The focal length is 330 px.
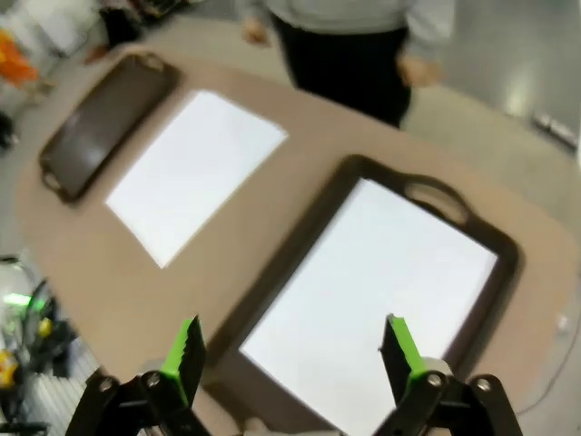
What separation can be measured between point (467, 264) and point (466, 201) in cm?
8.8

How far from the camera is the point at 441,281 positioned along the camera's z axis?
1.271ft

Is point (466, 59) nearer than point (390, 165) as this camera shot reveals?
No

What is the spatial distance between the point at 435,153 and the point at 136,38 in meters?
2.883

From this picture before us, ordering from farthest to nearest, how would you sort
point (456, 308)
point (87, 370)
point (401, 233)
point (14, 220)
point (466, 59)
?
point (14, 220) → point (466, 59) → point (87, 370) → point (401, 233) → point (456, 308)

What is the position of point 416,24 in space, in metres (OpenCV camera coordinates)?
(0.206, -0.343, 0.458)

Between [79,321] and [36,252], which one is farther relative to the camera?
[36,252]

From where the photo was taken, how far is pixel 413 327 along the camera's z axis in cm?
37.5

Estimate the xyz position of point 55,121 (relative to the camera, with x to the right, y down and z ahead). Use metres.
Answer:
(-2.140, -0.948, 2.285)

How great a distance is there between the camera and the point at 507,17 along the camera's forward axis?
151.2cm

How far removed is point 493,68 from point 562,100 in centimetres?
43.2

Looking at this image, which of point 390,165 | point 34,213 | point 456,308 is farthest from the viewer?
point 34,213

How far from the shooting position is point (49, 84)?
2.553 metres

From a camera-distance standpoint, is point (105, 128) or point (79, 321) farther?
point (105, 128)

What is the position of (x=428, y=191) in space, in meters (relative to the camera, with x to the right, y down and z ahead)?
(0.185, -0.050, 0.430)

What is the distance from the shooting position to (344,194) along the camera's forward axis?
459 mm

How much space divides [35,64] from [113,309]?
160.58 inches

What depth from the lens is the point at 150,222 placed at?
0.524 m

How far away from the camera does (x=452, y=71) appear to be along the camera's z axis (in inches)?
56.84

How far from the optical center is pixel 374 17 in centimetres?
46.7

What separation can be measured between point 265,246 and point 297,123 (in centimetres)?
21.6

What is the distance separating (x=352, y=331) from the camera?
1.279ft

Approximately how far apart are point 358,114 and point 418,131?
38.60 inches
